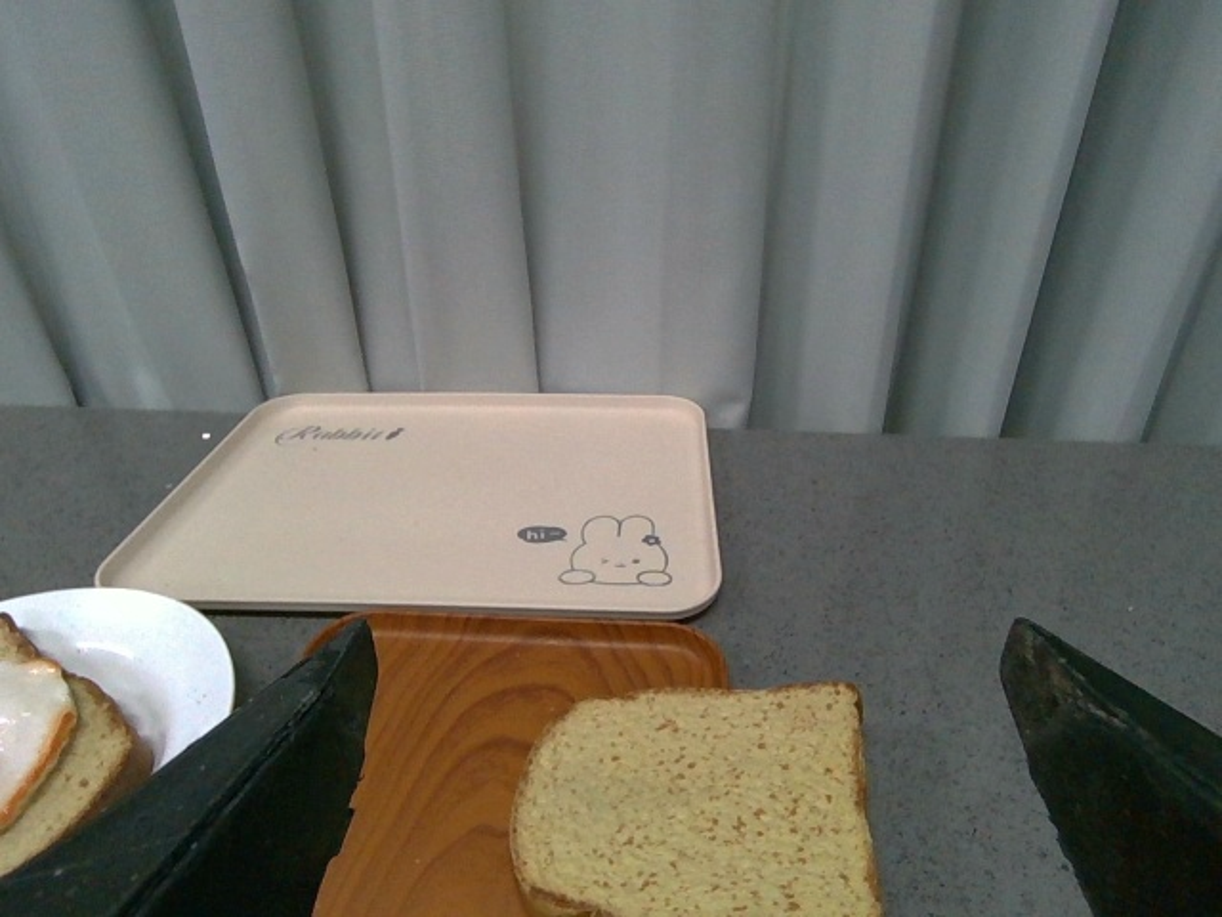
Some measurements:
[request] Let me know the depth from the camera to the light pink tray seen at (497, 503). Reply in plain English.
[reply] The light pink tray seen at (497, 503) sits about 0.529 m away.
